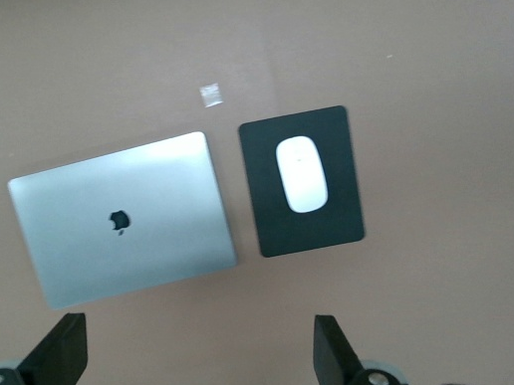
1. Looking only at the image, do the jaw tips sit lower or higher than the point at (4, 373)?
higher
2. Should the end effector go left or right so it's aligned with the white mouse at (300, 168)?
right
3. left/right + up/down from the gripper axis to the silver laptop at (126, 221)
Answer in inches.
left by 5.4 inches, down by 1.5 inches
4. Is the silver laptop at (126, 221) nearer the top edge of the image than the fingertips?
yes
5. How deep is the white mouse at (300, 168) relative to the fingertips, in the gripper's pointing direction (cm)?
41.4 centimetres
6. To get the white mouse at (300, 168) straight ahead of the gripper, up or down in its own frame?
up
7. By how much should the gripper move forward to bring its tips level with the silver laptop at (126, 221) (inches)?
16.1 inches
